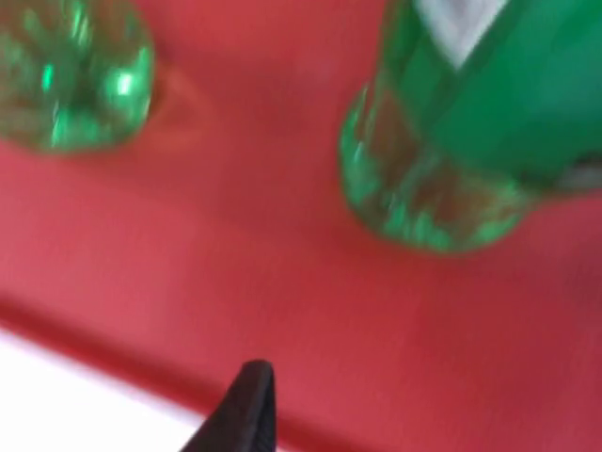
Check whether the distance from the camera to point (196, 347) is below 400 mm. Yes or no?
yes

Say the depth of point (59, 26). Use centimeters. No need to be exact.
It's 19 cm away.

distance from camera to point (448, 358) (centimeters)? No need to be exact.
I'd say 19 cm.

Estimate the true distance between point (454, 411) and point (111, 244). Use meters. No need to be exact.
Somewhere around 0.13 m.

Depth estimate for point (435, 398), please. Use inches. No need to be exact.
Estimated at 7 in.

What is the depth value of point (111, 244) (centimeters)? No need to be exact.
19 cm.

